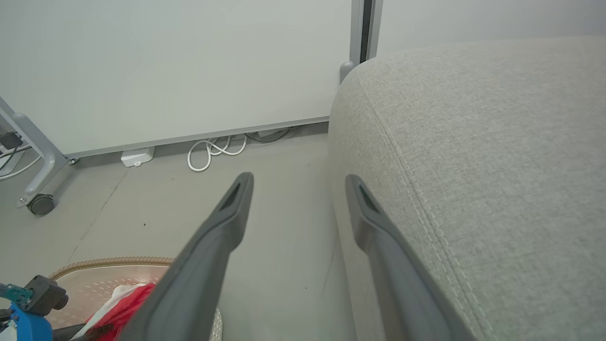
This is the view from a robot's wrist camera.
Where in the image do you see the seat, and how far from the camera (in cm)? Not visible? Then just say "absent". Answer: (473, 141), 17.3 centimeters
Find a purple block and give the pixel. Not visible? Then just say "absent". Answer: absent
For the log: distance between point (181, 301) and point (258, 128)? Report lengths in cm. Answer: Roughly 69.4 centimeters.
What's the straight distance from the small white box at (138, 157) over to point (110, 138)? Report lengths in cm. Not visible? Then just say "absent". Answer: Roughly 9.3 centimeters.
